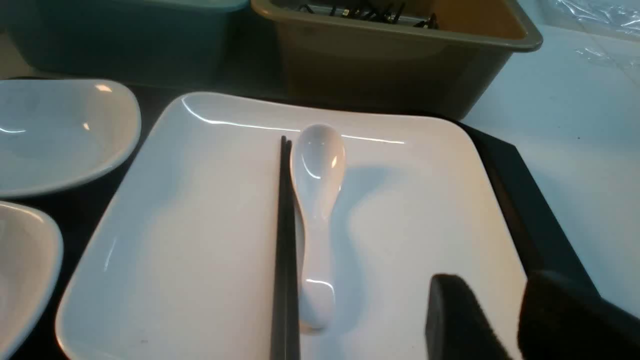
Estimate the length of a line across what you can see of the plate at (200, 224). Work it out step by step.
Real size ≈ 24.7 cm
Opposite edges: (98, 225), (506, 225)
Size in pixels = 506 - 98 = 408 px
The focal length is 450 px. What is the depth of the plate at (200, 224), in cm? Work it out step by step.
Distance from the camera = focal length * real size / size in pixels = 450 * 24.7 / 408 = 27.2 cm
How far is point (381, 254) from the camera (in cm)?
27.7
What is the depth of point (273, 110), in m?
0.36
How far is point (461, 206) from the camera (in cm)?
31.3
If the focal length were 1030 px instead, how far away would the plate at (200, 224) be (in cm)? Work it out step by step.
Distance from the camera = focal length * real size / size in pixels = 1030 * 24.7 / 408 = 62.4 cm
